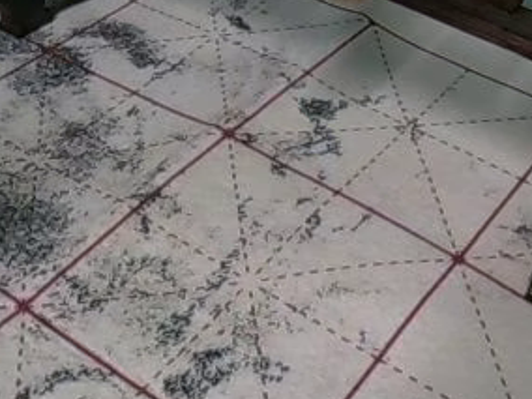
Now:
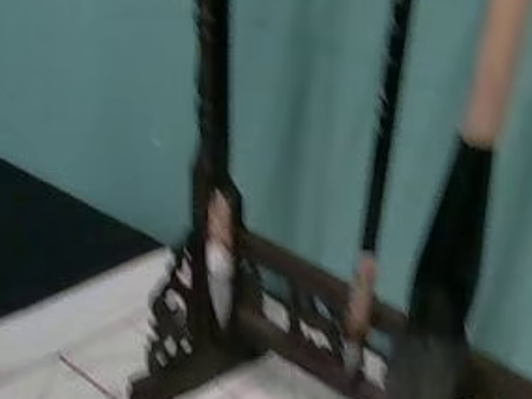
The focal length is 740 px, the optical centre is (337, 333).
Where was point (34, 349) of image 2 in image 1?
out of view
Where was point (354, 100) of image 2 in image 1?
out of view
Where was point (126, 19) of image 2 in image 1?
out of view
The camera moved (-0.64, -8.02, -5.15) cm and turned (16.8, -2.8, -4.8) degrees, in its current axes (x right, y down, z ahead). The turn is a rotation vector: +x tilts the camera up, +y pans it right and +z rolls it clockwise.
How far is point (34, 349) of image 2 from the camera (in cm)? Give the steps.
In image 1: out of view, so can't triangulate
Estimated depth: about 39.7 cm
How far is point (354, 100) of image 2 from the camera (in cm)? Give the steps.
In image 1: out of view, so can't triangulate
Estimated depth: about 40.9 cm
